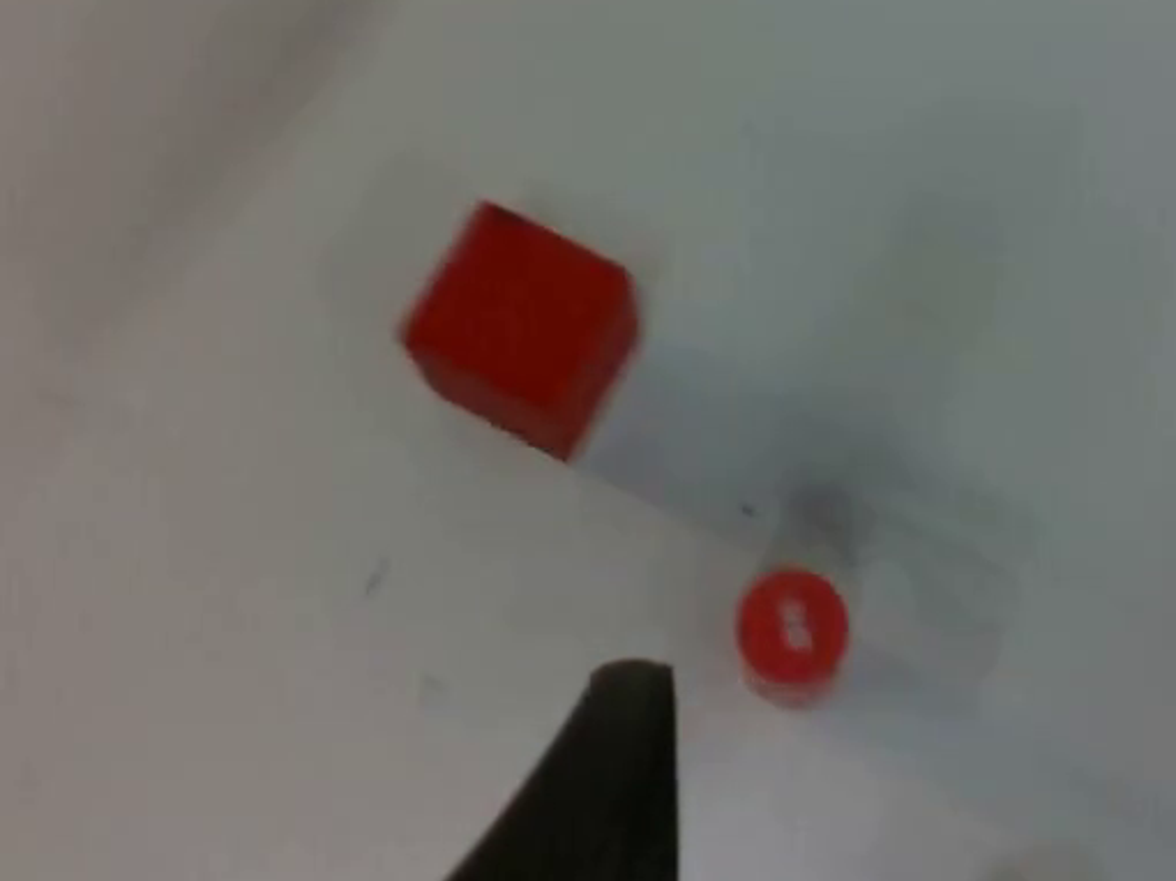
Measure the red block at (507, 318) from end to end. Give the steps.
Actual span: about 6.2 cm
Endpoints: (433, 279), (616, 376)
Apparent span = sqrt((616 - 433)^2 + (376 - 279)^2) = 207 px
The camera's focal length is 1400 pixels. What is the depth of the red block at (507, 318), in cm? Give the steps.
Depth = focal length * actual span / apparent span = 1400 * 6.2 / 207 = 41.9 cm
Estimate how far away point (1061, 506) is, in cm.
42.3
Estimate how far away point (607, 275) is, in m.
0.40
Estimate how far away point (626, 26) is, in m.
0.48
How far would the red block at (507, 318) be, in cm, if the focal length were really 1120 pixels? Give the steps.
Depth = focal length * actual span / apparent span = 1120 * 6.2 / 207 = 33.5 cm
